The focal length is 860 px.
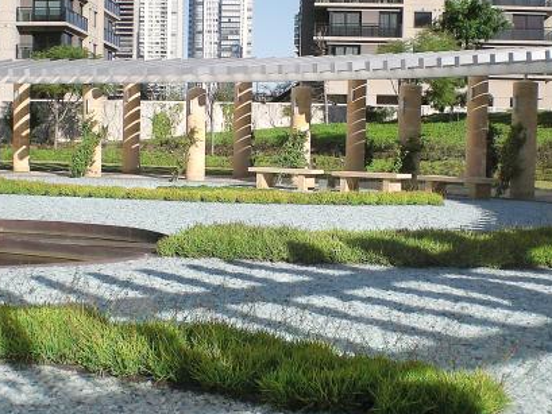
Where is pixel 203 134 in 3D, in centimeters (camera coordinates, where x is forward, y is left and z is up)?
(2096, 179, 178)

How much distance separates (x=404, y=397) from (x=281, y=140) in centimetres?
2196

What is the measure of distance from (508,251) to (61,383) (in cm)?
590

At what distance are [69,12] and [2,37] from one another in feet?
12.3

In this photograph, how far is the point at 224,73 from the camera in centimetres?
1934

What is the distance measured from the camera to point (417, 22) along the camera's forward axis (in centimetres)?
4846

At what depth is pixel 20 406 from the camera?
3.96 m

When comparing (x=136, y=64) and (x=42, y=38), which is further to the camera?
(x=42, y=38)

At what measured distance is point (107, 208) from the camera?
1364cm

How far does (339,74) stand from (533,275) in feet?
35.7

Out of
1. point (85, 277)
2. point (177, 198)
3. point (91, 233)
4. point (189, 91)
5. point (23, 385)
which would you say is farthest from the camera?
point (189, 91)

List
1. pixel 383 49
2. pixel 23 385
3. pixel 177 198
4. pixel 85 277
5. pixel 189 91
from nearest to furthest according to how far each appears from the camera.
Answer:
pixel 23 385, pixel 85 277, pixel 177 198, pixel 189 91, pixel 383 49

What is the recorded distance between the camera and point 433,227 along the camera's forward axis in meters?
12.0

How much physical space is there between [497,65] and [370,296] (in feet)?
30.2

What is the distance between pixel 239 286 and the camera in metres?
7.39

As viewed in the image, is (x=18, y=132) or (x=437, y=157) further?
(x=437, y=157)

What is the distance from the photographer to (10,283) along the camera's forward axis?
7.32 m

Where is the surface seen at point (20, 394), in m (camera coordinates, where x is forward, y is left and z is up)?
(4.14, 1.23, -0.90)

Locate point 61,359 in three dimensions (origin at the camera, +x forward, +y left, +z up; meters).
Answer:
(4.69, 1.17, -0.83)

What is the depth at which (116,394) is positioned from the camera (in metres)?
4.17

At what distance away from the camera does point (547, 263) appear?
901 cm

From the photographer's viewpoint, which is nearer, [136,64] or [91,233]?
[91,233]

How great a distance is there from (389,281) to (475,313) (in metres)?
1.45
